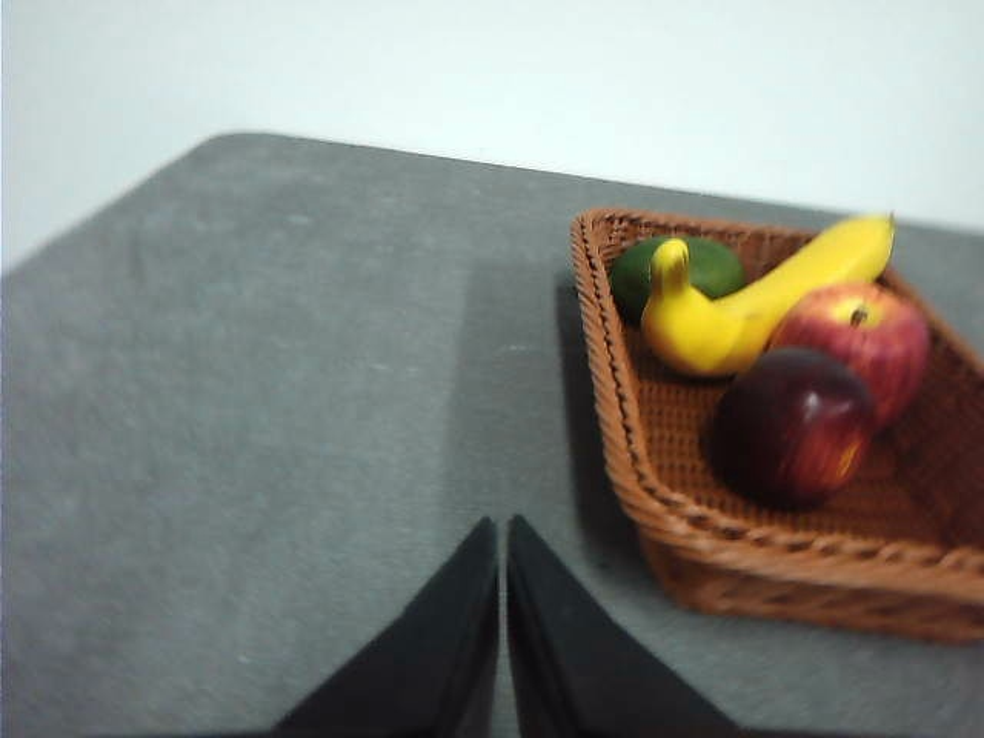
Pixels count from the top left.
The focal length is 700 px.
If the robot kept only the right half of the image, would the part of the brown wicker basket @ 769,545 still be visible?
yes
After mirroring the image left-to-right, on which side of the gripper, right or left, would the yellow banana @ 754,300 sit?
left
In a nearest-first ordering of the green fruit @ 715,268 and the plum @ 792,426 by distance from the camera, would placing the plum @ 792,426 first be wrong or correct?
correct
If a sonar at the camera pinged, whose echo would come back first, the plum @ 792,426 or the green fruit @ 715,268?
the plum
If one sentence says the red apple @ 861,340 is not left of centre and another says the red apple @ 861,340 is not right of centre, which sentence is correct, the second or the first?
the first
